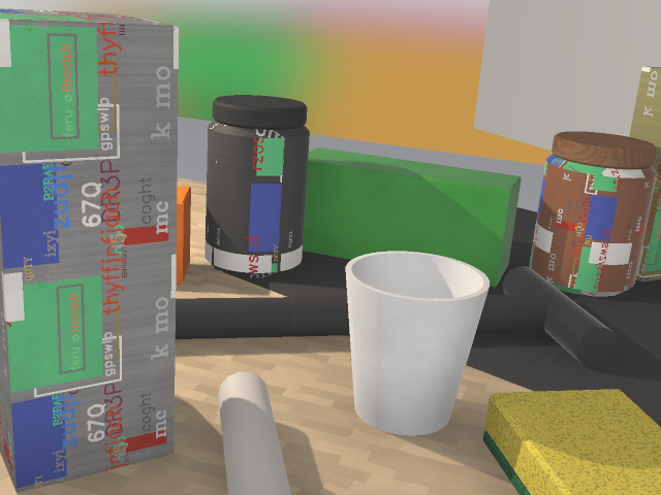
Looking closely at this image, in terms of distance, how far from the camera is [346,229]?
642mm

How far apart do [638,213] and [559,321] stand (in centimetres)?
13.9

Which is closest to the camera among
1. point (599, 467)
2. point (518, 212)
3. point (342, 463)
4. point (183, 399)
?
point (599, 467)

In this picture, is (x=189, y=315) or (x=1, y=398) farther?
(x=189, y=315)

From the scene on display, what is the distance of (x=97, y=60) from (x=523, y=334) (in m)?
0.34

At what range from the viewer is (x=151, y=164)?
32.0cm

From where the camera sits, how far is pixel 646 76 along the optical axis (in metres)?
0.63

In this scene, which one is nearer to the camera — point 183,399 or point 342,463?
point 342,463

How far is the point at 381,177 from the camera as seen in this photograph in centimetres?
62.0

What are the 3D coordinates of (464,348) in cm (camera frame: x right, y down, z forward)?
(6.5, 4.9, 38.8)

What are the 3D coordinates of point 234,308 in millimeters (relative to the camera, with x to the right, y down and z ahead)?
(-57, 37, 478)

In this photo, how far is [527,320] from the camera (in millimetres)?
518

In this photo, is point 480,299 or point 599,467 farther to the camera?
point 480,299

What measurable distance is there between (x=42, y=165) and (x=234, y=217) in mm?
281

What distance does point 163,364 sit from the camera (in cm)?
35.0

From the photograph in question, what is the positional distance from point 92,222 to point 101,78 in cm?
5.6

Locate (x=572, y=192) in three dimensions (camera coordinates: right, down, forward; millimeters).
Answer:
(178, -41, 588)

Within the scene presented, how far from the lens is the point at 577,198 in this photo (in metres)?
0.59

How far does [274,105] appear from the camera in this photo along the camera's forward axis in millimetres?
570

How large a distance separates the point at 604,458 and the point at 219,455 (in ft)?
0.56

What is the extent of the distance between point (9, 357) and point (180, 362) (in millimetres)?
151

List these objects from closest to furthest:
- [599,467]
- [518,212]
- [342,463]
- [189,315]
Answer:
[599,467] < [342,463] < [189,315] < [518,212]

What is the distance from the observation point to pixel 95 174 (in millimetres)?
309
